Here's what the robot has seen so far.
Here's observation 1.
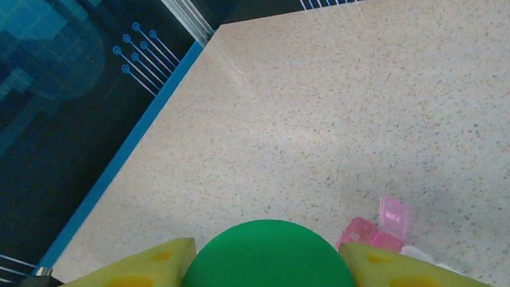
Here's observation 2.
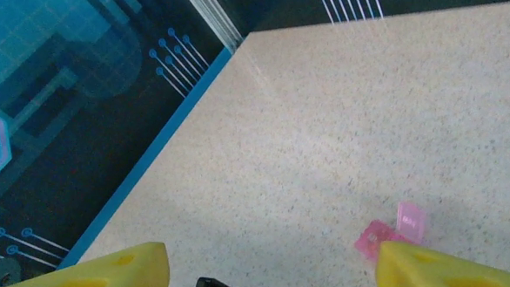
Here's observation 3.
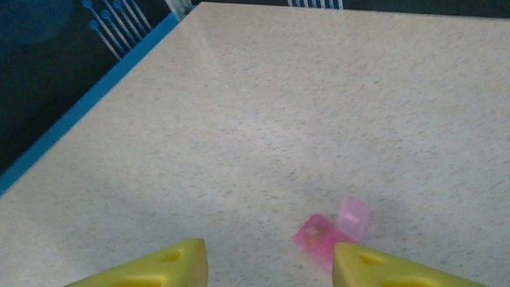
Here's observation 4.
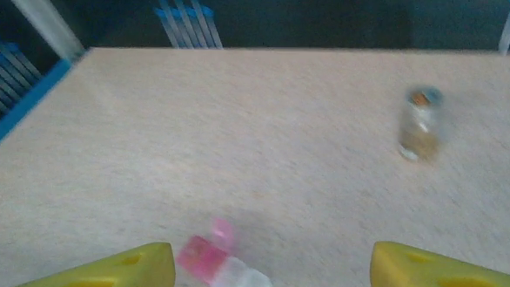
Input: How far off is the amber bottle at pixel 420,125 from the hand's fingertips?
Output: approx 34.5 cm
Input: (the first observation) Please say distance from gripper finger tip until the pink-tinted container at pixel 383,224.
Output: Something like 26.1 cm.
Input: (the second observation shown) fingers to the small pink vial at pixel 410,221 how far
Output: About 28.7 cm from the small pink vial at pixel 410,221.
